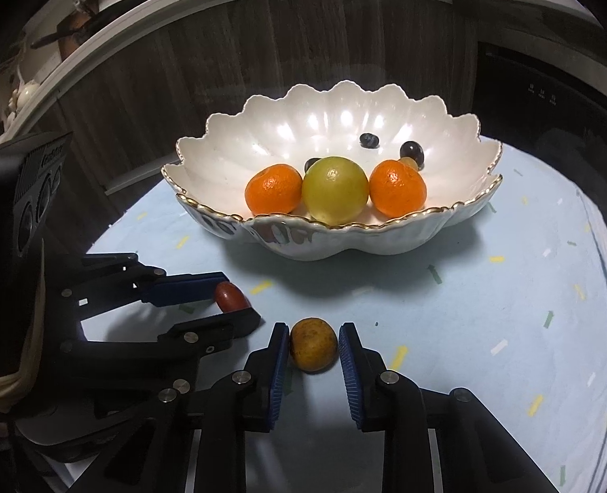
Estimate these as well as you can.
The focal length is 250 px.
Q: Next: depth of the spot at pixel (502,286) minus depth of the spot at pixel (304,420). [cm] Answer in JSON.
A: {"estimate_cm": 2.8}
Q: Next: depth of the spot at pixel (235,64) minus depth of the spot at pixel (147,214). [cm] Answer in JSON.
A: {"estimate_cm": 14.1}
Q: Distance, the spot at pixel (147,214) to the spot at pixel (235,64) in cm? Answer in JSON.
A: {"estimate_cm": 36.0}
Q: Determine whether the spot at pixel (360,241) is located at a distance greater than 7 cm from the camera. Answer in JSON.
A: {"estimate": true}
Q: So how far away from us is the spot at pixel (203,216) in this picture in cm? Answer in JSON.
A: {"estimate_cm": 12.6}
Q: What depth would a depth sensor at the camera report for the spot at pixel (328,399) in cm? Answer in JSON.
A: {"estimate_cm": 10.8}
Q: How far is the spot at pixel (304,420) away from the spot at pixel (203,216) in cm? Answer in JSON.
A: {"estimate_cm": 11.9}
